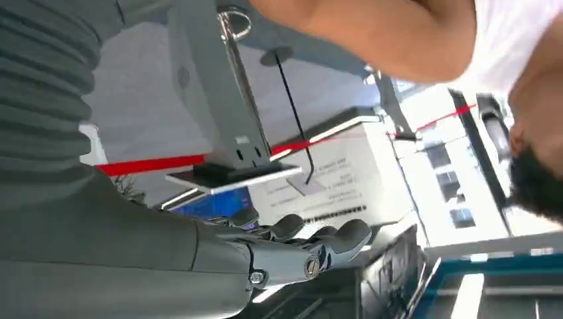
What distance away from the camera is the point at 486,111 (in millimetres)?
1542

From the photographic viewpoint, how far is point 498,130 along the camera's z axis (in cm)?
149.3

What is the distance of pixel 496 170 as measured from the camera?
4.539 m
